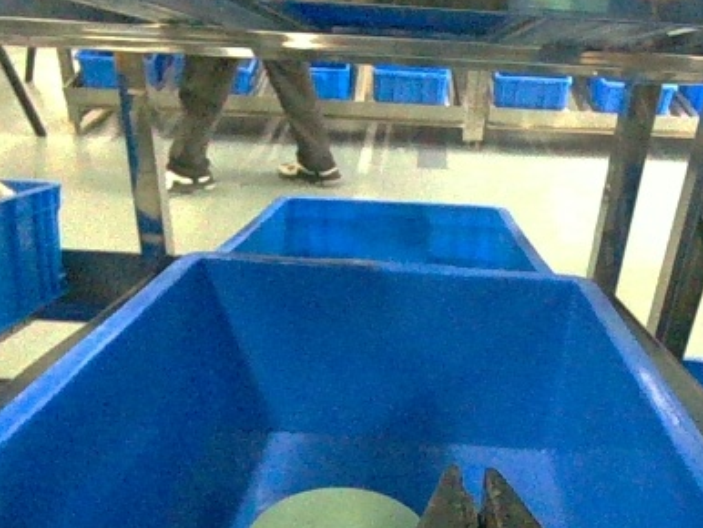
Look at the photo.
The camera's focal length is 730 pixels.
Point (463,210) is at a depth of 40 inches.
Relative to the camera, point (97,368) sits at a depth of 17 inches.
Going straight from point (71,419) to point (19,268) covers 25 inches.
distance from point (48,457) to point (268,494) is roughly 10 inches
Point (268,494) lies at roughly 23 inches from the camera.
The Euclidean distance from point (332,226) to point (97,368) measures 24 inches.
